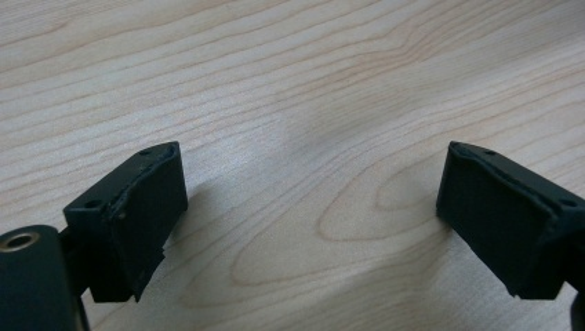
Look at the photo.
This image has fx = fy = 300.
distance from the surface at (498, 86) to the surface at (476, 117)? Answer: It's about 0.02 meters.
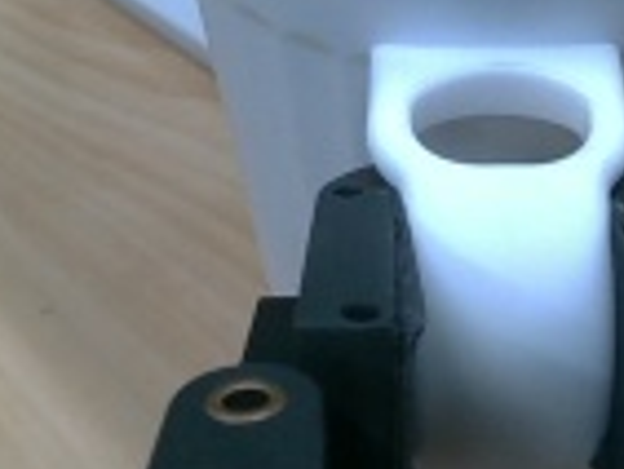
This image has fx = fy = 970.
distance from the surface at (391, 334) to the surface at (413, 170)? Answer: It's about 0.02 meters.
